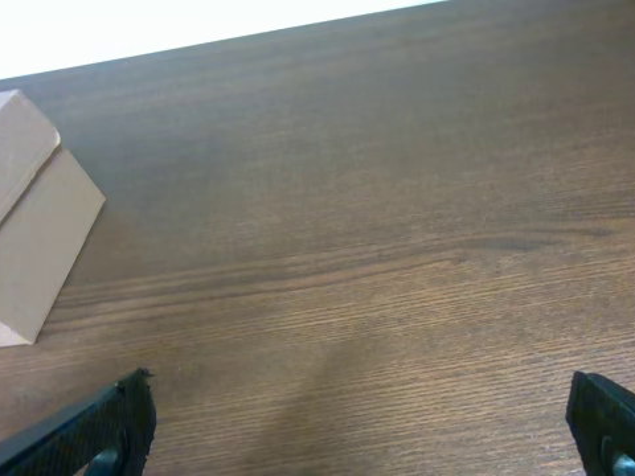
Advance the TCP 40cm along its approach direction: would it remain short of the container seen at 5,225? no
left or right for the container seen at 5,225 left
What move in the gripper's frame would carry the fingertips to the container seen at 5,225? left: 21.6cm; down: 2.9cm; forward: 16.1cm
